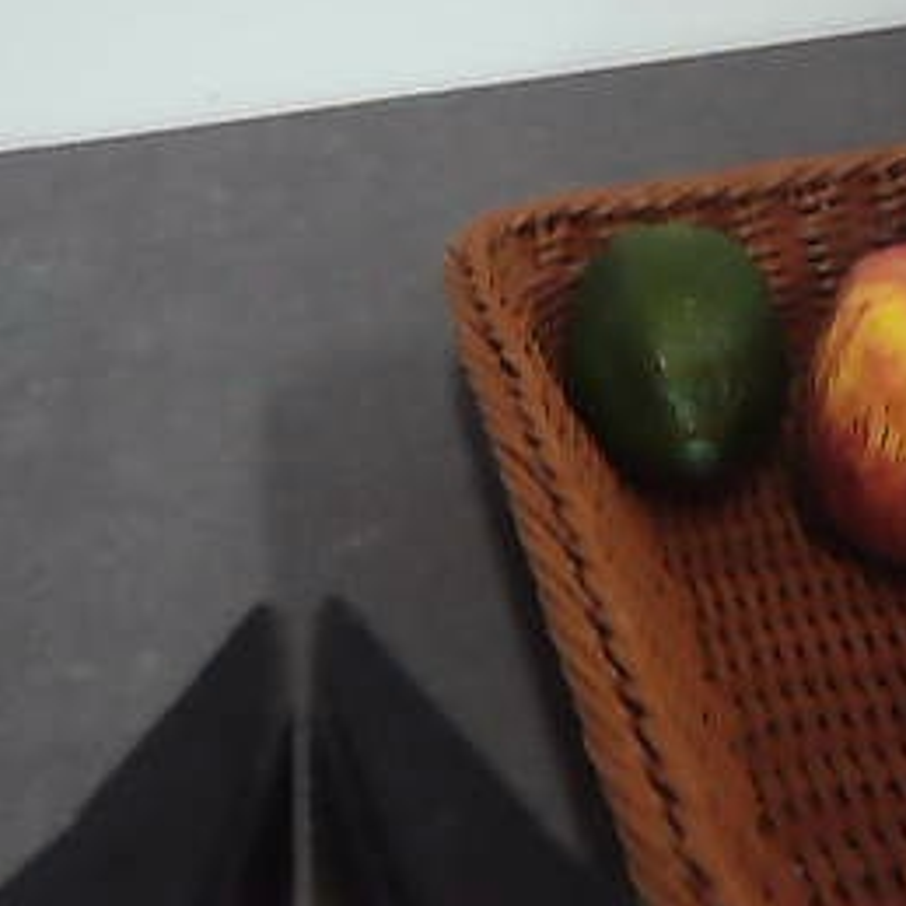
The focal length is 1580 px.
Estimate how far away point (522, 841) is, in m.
0.086
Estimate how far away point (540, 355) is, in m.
0.426
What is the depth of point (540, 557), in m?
0.310
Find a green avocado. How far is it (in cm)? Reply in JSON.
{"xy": [676, 369], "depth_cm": 37.9}
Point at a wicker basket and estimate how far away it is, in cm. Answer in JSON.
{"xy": [746, 666], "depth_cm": 34.4}
